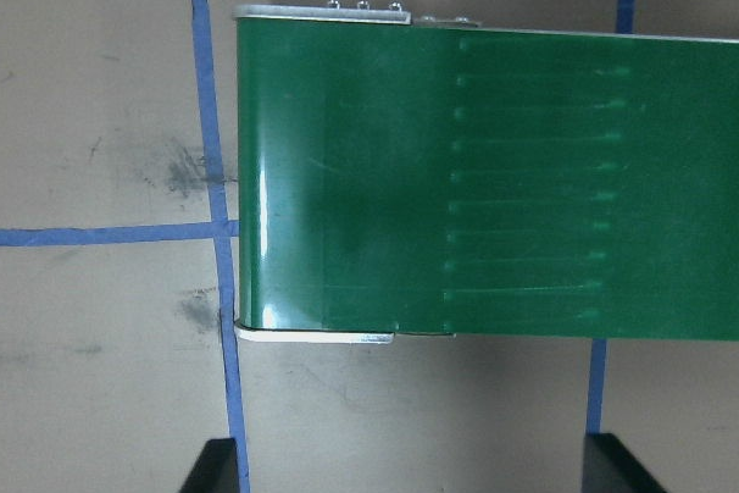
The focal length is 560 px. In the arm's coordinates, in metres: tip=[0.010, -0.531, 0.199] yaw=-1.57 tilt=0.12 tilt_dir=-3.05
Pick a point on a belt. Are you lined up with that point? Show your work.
Belt: at (493, 171)
Where the gripper would land: (383, 302)
Gap right in the image ~ 0.055 m
Gap up in the image ~ 0.065 m
Image right, in the arm's axes = (cos(yaw), sin(yaw)) = (cos(-1.57), sin(-1.57)) = (0.001, -1.000)
Image up, in the arm's axes = (-sin(yaw), cos(yaw)) = (1.000, 0.001)
Move = gap right * image right + gap up * image up = 0.055 * (0.001, -1.000) + 0.065 * (1.000, 0.001) = (0.065, -0.055) m
Goal = tip + move = (0.010, -0.531) + (0.065, -0.055) = (0.075, -0.586) m
Length of the move = sqrt(0.065**2 + (-0.055)**2) = 0.085 m
Lined up (within 0.02 m)? 0.085 >= 0.02, so no
